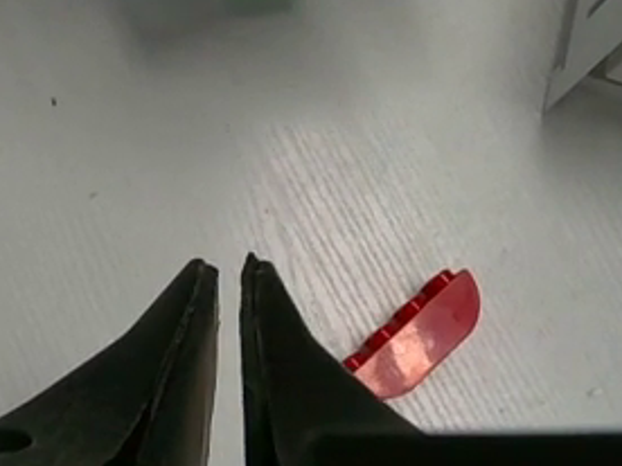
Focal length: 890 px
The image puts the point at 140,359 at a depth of 10.0 centimetres.
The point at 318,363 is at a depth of 10.0 centimetres.
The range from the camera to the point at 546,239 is 38.0 centimetres.
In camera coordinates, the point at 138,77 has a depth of 37.6 centimetres.
